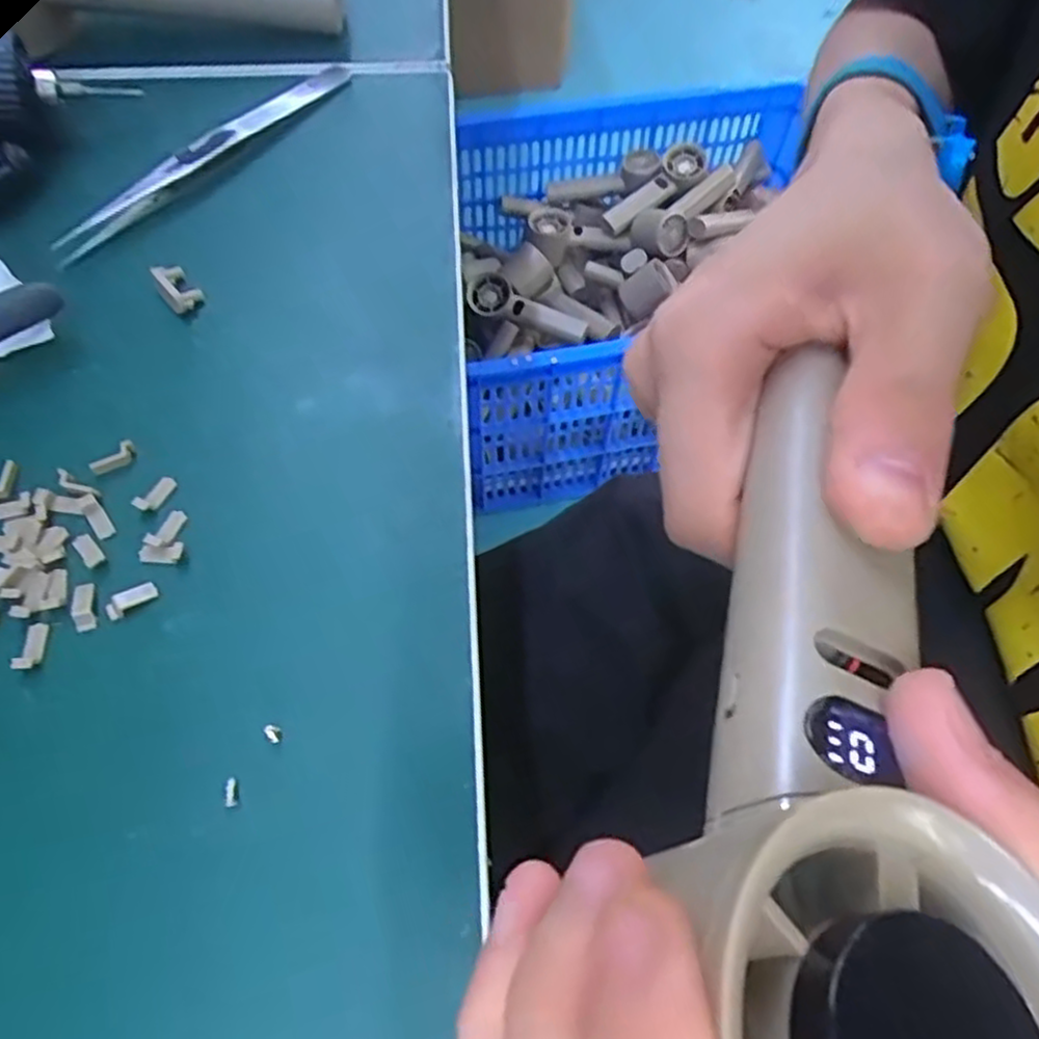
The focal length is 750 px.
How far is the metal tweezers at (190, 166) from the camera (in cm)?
26.1
